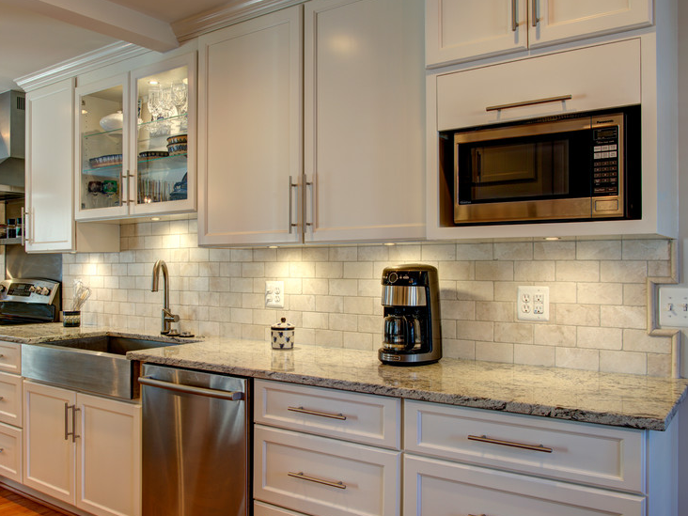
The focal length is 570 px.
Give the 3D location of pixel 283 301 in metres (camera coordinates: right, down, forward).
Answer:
(-0.29, 0.21, 2.70)

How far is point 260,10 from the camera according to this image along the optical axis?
2433mm

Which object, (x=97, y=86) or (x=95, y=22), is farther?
(x=97, y=86)

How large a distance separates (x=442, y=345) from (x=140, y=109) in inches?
73.9

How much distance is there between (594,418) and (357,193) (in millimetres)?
1117

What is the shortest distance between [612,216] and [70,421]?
2.38 m

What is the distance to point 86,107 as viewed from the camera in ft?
10.2

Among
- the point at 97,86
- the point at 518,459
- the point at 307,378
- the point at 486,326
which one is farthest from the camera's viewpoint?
the point at 97,86

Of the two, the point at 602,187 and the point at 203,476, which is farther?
the point at 203,476

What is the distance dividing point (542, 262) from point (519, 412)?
74 cm

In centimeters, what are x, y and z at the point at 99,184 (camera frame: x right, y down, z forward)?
(-133, -40, 305)

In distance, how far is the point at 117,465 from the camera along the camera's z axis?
7.81ft

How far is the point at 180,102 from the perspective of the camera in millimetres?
2742

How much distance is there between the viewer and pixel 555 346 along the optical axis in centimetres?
206

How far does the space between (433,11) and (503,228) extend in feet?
2.44

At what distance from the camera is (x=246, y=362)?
2.08 meters

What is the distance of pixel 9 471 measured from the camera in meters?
2.88

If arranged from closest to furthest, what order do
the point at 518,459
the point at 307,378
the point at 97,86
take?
the point at 518,459 < the point at 307,378 < the point at 97,86

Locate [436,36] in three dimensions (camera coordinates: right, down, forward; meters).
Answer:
(0.30, -0.72, 1.90)

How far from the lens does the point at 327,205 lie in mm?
2229

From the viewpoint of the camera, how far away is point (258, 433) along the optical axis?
6.46 ft

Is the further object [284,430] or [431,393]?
[284,430]

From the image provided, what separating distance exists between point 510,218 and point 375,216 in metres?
0.51
